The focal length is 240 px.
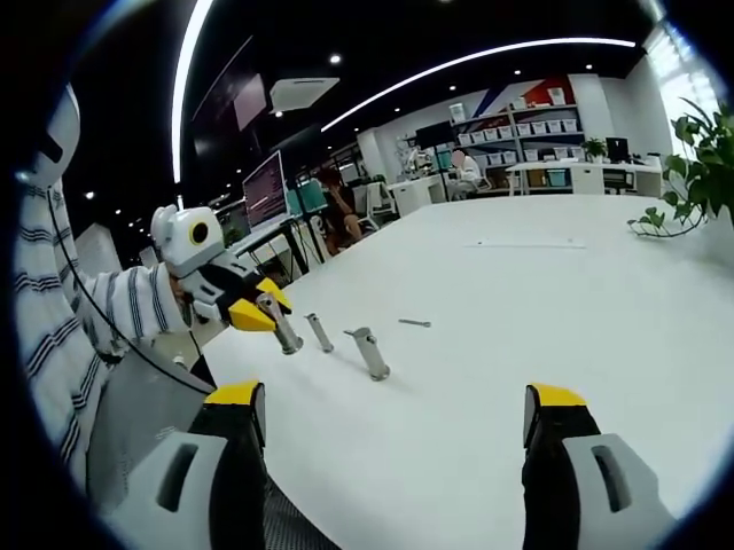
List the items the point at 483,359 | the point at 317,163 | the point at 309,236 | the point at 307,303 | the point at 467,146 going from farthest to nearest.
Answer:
the point at 467,146, the point at 309,236, the point at 317,163, the point at 307,303, the point at 483,359

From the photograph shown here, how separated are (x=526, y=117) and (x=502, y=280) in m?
5.234

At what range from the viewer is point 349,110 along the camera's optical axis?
12.711ft

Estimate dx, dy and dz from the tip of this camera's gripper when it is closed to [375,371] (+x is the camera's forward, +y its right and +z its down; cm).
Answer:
(13.7, -1.2, 4.1)

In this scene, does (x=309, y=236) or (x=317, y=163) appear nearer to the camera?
(x=317, y=163)

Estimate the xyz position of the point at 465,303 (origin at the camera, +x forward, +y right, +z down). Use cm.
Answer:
(35.1, 12.4, 3.3)

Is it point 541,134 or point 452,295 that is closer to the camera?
point 452,295

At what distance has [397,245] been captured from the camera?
2.344ft

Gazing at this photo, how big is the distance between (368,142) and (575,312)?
247.74 inches

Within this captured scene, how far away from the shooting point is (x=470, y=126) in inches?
171.95

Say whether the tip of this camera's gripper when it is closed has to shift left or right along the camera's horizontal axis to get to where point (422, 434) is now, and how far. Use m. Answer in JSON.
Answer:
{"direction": "right", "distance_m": 0.032}

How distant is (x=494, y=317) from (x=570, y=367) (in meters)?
0.130

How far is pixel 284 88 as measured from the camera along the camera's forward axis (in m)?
2.098

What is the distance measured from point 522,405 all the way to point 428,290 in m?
0.269

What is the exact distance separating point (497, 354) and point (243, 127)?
0.859m

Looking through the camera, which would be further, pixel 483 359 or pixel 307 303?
pixel 307 303

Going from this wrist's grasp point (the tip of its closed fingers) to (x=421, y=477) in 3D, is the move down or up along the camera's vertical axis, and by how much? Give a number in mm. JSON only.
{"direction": "down", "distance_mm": 94}

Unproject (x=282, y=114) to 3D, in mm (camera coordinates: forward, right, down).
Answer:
(3154, -1697, -2839)

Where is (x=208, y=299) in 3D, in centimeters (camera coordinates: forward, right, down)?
(19.5, -17.3, 1.8)

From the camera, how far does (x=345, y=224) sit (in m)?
2.301

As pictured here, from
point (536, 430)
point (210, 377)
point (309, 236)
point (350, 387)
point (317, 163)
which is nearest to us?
point (536, 430)

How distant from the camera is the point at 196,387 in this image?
27.7cm

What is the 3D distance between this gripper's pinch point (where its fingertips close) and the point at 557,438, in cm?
9.3

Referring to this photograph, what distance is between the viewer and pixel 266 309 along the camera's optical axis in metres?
0.207

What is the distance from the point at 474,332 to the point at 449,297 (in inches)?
3.98

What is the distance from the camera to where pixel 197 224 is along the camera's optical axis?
0.648ft

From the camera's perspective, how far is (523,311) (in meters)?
0.286
